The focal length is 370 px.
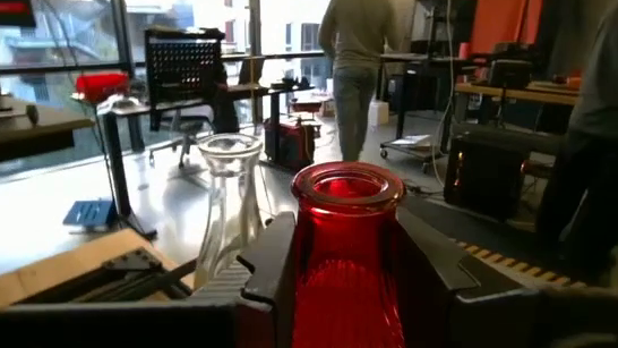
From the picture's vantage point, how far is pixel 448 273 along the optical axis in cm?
6.8

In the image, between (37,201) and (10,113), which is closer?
(10,113)

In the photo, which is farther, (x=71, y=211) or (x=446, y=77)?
(x=446, y=77)

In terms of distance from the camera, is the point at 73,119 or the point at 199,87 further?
the point at 199,87

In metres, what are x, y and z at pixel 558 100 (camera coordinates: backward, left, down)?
(-2.195, -1.505, -0.444)

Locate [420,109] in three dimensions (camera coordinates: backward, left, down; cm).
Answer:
(-441.3, -134.3, -77.8)

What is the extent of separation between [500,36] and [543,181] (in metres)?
1.573

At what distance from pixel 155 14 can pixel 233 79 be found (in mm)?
1268

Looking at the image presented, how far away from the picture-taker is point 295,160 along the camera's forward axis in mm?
3191

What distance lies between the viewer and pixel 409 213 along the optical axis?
0.099m

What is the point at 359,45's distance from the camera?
240.5 cm

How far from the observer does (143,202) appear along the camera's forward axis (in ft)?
8.562

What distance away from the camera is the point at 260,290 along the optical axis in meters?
0.061

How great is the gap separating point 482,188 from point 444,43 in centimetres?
131.3

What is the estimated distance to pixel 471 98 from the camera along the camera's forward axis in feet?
9.799

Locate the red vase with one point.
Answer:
(346, 245)

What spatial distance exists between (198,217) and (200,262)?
2.324 meters

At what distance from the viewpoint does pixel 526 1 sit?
347.4 cm
